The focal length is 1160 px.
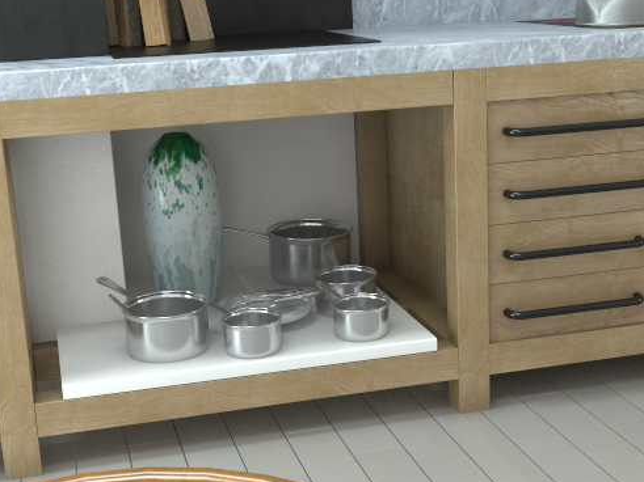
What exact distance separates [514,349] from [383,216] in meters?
0.90

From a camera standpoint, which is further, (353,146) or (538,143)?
(353,146)

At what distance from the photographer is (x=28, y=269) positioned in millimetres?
3197

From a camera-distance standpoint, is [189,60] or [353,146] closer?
[189,60]

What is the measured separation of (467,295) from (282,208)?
0.99 meters

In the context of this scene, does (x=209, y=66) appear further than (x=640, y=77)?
No

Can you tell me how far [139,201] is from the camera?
145 inches

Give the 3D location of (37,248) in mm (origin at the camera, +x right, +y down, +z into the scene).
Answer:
(-775, 21, 3192)

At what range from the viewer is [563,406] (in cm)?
306

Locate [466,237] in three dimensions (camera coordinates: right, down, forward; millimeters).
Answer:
(367, -8, 2944)

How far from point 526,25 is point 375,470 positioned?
1.43 metres

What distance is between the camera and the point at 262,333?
288cm

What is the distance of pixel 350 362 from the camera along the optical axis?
9.66 feet

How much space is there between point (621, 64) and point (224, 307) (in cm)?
122

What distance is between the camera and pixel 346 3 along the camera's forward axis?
3615mm

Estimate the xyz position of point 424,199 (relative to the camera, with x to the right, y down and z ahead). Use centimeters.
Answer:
(30, -12, 343)

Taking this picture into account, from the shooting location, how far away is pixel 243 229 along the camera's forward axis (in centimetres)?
362

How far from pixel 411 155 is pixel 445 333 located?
2.09 ft

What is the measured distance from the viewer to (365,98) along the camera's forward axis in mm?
2803

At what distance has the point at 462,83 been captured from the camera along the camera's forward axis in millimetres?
2854

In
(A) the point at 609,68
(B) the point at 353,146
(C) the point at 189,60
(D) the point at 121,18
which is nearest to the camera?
(C) the point at 189,60

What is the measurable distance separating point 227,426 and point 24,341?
1.99 feet

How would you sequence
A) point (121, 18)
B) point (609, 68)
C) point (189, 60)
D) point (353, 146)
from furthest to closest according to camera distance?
1. point (353, 146)
2. point (121, 18)
3. point (609, 68)
4. point (189, 60)
